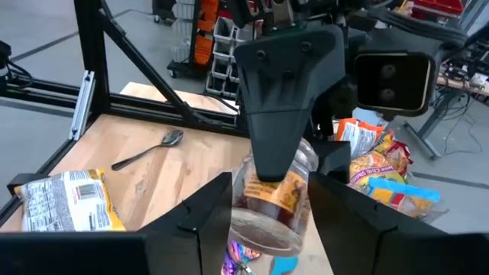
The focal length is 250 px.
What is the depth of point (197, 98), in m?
0.750
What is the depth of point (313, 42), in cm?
12.3
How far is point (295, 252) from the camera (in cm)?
10.3
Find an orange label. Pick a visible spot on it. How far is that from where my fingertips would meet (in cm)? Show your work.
Where the fingertips would meet: pixel (269, 181), depth ≈ 10.9 cm
Orange label: pixel (280, 193), depth ≈ 10.3 cm
Forward = object depth - fingertip depth = 10.3 - 10.9 = -0.6 cm
Right of the fingertips ≈ 0.4 cm
Down from the fingertips ≈ 0.4 cm
Total distance = √(forward² + right² + down²) = √((-0.6)² + 0.4² + 0.4²) = 0.8 cm
